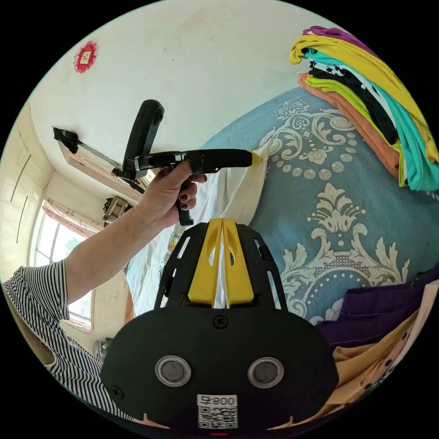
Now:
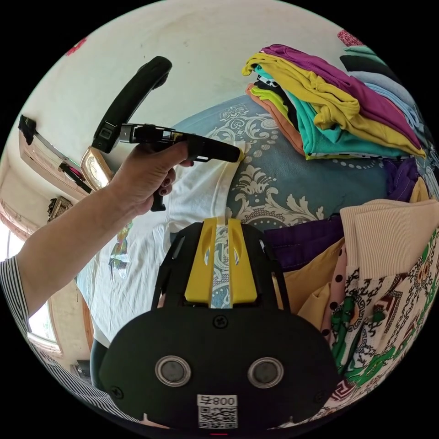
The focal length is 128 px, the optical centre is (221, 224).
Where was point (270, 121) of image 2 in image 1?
[341, 119]
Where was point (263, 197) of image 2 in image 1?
[348, 239]
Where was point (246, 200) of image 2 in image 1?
[327, 240]
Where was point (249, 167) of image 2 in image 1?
[329, 187]
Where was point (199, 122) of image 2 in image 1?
[252, 122]
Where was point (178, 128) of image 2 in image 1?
[229, 130]
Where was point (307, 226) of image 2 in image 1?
[391, 293]
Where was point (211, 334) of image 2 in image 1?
on the gripper
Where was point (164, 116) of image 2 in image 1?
[212, 118]
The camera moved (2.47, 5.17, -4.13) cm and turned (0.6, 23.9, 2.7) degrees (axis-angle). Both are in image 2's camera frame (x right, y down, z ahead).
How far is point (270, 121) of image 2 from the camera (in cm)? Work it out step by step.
Match in image 1: (341, 119)
Lens distortion: too large to triangulate
Depth by eye ≈ 25.0 cm
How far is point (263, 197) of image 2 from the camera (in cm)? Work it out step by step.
Match in image 1: (348, 239)
Lens distortion: too large to triangulate
Depth by eye ≈ 18.6 cm
